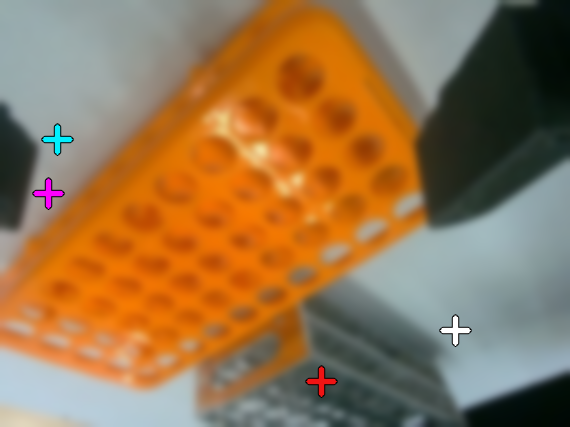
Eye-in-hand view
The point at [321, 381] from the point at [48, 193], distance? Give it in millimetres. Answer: 200 mm
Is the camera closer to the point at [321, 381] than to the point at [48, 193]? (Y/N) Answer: N
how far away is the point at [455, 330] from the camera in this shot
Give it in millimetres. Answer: 385 mm
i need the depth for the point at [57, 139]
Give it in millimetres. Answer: 186 mm
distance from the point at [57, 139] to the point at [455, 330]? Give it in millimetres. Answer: 374 mm
